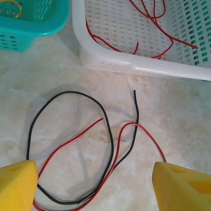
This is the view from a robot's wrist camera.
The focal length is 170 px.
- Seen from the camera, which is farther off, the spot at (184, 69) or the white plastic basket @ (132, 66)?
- The spot at (184, 69)
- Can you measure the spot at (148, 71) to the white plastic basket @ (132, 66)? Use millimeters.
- 23 millimeters
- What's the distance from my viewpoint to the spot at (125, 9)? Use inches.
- 13.1 inches
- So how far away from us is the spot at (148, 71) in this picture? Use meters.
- 0.197 meters
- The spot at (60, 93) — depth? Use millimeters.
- 251 millimeters
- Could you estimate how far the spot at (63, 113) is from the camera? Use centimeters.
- 24.7 centimeters
